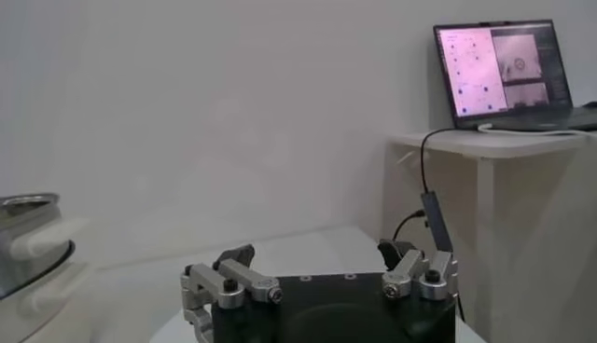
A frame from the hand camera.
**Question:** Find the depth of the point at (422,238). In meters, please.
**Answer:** 0.828

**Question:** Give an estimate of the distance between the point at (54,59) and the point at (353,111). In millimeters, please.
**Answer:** 628

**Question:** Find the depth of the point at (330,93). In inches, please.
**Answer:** 29.1

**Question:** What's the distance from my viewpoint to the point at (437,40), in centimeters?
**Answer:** 75.4

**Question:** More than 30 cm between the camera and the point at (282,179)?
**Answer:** Yes

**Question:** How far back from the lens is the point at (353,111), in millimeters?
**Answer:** 765

